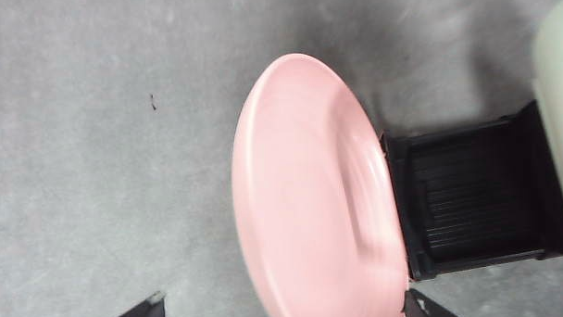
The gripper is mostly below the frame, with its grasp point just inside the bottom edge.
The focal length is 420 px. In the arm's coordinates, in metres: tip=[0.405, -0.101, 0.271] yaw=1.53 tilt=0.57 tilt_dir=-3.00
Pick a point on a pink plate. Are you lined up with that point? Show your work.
Pink plate: pixel (316, 221)
Going straight down, the gripper lands at: (312, 296)
Offset right in the image ≈ 0.002 m
Offset up in the image ≈ 0.047 m
Image right, in the arm's axes = (cos(yaw), sin(yaw)) = (cos(1.53), sin(1.53)) = (0.041, 0.999)
Image up, in the arm's axes = (-sin(yaw), cos(yaw)) = (-0.999, 0.041)
Move = offset right · image right + offset up · image up = 0.002 · (0.041, 0.999) + 0.047 · (-0.999, 0.041) = (-0.047, 0.004) m
Goal = tip + move = (0.405, -0.101) + (-0.047, 0.004) = (0.358, -0.097) m
Distance to move = √((-0.047)² + 0.004²) = 0.047 m
Lined up (within 0.02 m)? 0.047 ≥ 0.02, so no
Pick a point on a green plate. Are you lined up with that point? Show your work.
Green plate: pixel (558, 102)
Going straight down, the gripper lands at: (312, 296)
Offset right in the image ≈ 0.120 m
Offset up in the image ≈ 0.090 m
Image right, in the arm's axes = (cos(yaw), sin(yaw)) = (cos(1.53), sin(1.53)) = (0.041, 0.999)
Image up, in the arm's axes = (-sin(yaw), cos(yaw)) = (-0.999, 0.041)
Move = offset right · image right + offset up · image up = 0.120 · (0.041, 0.999) + 0.090 · (-0.999, 0.041) = (-0.085, 0.124) m
Goal = tip + move = (0.405, -0.101) + (-0.085, 0.124) = (0.320, 0.023) m
Distance to move = √((-0.085)² + 0.124²) = 0.150 m
Lined up (within 0.02 m)? 0.150 ≥ 0.02, so no
